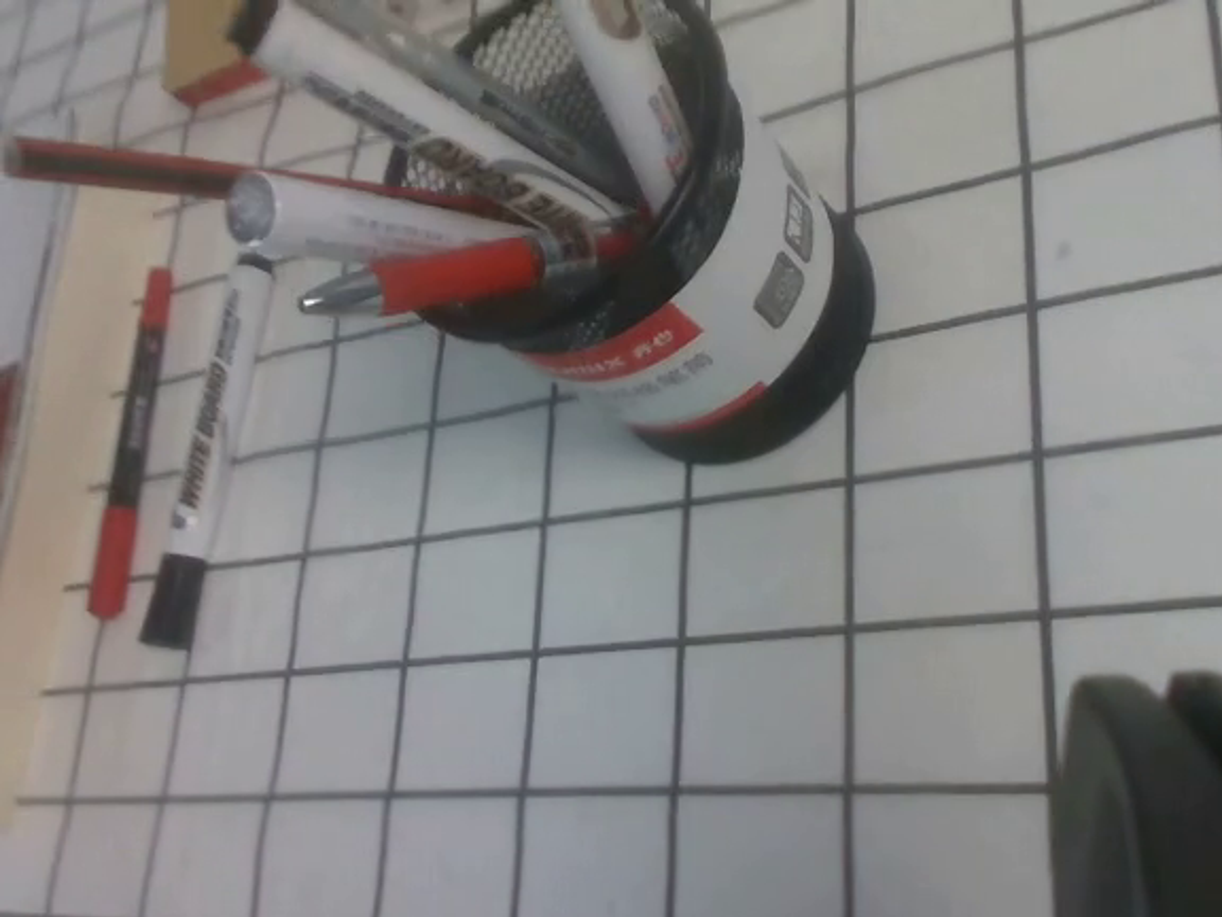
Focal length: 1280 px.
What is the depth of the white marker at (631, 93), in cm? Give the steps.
Real span ≈ 1.5 cm
Edges: (602, 108), (667, 77)
Apparent span = √((667 - 602)² + (108 - 77)²) = 72 px
Depth = focal length × real span / apparent span = 1280 × 1.5 / 72 = 26.7 cm
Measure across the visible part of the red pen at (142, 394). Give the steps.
Real span ≈ 14.1 cm
Edges: (103, 618), (165, 269)
Apparent span = √((165 - 103)² + (618 - 269)²) = 354 px
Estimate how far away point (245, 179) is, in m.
0.243
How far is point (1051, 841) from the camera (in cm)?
27.9
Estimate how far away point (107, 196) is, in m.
0.510
